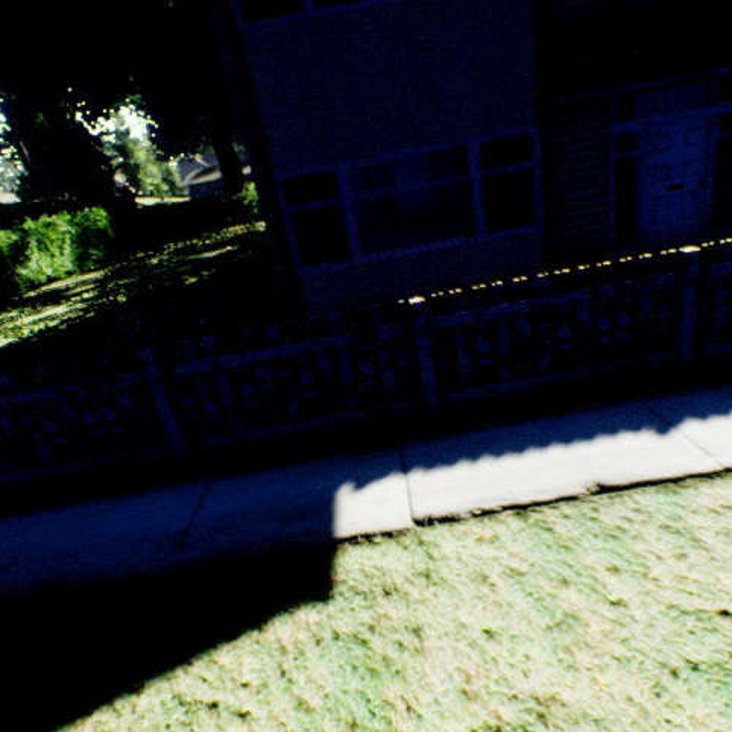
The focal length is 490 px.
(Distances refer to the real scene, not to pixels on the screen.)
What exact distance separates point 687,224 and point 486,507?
8.49m

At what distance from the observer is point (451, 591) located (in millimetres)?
2934

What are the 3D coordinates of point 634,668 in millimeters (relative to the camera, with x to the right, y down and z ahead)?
(1289, 1441, 2332)

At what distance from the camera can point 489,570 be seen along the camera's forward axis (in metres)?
3.01

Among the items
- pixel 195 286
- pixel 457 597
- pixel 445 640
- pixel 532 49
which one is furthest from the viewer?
pixel 195 286

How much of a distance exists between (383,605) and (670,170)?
936 centimetres

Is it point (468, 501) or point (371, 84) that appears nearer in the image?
point (468, 501)

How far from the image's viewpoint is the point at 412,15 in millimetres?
6617

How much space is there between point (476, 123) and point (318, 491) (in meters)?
6.01

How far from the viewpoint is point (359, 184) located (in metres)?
17.9

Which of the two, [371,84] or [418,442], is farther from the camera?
[371,84]

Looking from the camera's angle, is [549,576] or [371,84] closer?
[549,576]

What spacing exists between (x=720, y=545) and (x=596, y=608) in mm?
898

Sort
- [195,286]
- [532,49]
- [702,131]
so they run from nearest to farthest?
[532,49] < [702,131] < [195,286]

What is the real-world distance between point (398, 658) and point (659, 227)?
940 cm

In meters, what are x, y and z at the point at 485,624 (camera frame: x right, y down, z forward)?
(0.66, 1.41, 2.70)

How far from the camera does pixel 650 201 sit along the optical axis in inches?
347

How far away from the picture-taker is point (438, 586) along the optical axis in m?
2.98

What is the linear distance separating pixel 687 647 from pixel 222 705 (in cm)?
234

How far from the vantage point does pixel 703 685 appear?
7.23 ft

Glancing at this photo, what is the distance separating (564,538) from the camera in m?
3.12

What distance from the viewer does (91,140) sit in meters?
30.5

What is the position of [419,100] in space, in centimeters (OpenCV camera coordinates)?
(82, -395, 704)
